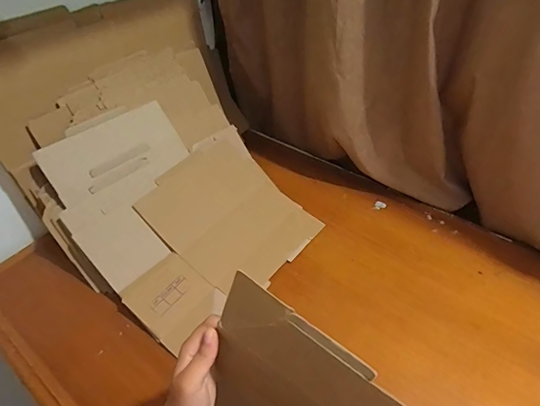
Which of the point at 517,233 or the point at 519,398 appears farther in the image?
the point at 517,233

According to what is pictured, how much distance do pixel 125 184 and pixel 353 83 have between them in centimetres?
49.0

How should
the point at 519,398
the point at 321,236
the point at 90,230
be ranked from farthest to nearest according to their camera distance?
the point at 321,236 > the point at 90,230 > the point at 519,398

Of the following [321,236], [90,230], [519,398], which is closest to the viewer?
[519,398]

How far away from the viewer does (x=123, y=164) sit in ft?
2.521

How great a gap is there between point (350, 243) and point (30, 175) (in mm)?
648

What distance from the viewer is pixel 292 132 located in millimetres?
1016

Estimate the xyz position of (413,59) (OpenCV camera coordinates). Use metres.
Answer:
(0.254, -0.254, 0.672)

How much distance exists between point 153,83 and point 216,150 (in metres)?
0.198

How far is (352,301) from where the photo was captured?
71.2cm

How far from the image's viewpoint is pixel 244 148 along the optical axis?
900mm

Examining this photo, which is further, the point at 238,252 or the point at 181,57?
the point at 181,57

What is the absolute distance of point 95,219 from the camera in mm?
717

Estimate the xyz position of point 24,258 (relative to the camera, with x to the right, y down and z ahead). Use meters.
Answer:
(-0.501, 0.114, 0.777)

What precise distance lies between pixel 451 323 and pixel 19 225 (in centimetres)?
87.3

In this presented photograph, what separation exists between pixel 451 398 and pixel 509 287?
25.7 centimetres

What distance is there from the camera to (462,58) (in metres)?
0.621

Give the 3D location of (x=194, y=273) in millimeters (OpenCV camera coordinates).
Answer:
(-144, 136, 732)

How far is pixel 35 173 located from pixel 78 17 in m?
0.312

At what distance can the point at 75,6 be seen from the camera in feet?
2.377

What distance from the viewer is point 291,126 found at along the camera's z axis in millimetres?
1012

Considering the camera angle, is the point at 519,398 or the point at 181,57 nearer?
the point at 519,398

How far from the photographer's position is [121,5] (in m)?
0.784
